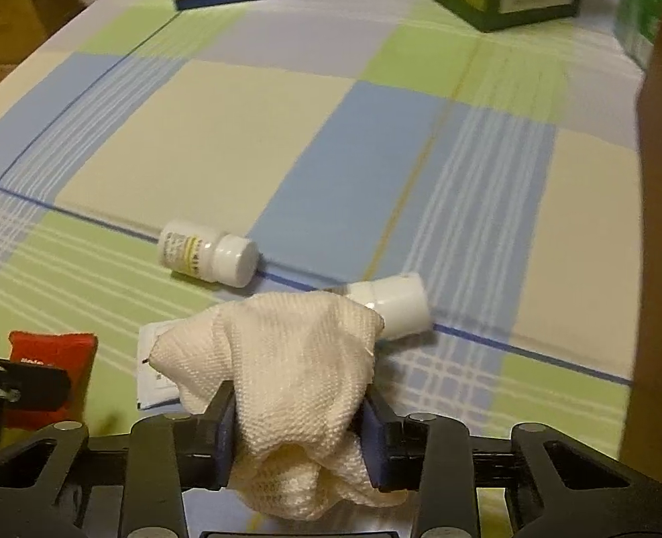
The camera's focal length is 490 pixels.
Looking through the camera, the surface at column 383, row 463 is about 4 inches away.
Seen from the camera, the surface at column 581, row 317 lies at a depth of 9 inches.
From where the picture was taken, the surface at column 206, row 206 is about 11 inches away.
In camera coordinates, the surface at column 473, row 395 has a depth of 8 inches.
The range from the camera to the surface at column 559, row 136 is 12 inches.
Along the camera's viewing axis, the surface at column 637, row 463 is 7 inches out.
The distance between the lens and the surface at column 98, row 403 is 9 inches.
